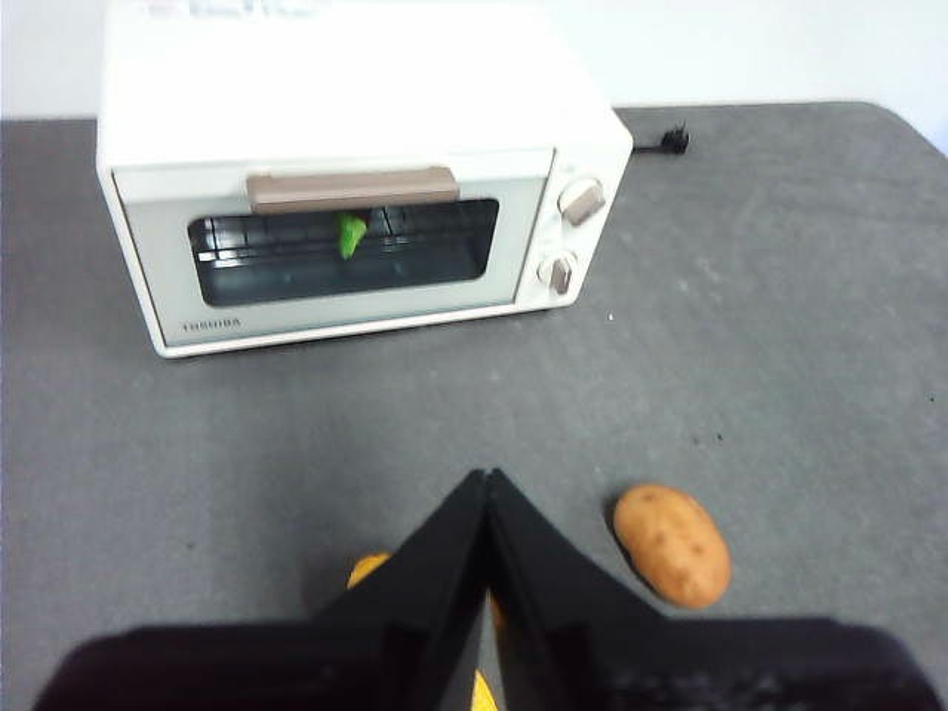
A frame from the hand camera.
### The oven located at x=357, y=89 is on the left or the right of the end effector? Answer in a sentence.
With the gripper as reference, the oven located at x=357, y=89 sits to the left.

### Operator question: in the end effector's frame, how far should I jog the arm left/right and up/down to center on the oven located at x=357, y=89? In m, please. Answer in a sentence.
The in-plane displacement from the gripper axis to the oven located at x=357, y=89 amounts to 0.092m to the left and 0.081m up.

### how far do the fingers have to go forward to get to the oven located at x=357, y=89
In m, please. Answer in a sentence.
The remaining forward travel before the fingers are even with the oven located at x=357, y=89 is 0.411m.

